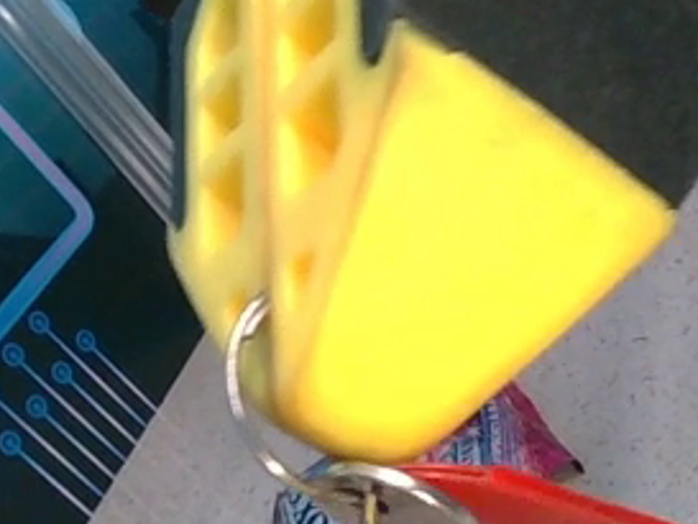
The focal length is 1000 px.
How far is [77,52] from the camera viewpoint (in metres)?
0.839

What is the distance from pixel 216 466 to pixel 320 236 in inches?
24.52

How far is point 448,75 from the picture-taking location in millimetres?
86

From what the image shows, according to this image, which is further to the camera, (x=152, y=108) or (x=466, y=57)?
(x=152, y=108)

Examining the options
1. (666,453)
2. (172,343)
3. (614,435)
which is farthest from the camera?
(172,343)

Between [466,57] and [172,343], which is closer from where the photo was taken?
[466,57]

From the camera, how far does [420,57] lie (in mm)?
85

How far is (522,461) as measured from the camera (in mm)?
460

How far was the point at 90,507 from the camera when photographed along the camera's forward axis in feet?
2.493

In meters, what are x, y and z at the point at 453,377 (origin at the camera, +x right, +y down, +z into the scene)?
(0.010, 0.011, 0.093)

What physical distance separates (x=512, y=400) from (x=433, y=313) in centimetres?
42.4

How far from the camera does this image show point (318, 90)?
0.097m

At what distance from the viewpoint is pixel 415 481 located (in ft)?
0.318

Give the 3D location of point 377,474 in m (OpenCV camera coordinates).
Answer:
(0.003, 0.020, 0.094)

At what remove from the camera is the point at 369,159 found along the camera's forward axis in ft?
0.283

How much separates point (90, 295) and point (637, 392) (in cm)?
49.5

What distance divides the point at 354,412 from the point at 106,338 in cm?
75.8

